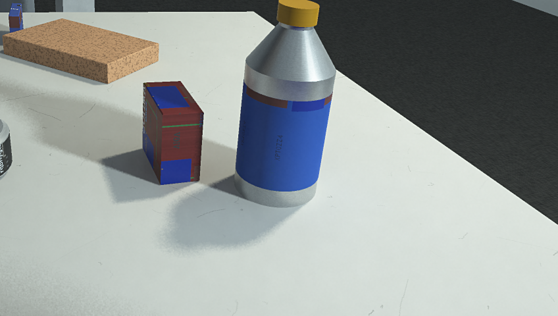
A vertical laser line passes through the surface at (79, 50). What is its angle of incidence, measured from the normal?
0 deg.
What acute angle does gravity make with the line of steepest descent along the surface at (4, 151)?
0 deg.
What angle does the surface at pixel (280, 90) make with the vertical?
0 deg.
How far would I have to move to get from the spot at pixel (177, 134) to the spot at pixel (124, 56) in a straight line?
24.4 cm.
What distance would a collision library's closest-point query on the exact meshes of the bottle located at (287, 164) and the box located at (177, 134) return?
2.9 cm.
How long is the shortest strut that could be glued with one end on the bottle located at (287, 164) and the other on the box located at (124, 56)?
22.4 cm.
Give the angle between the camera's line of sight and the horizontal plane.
28 deg.
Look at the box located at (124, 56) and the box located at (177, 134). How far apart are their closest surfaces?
15.4 cm.
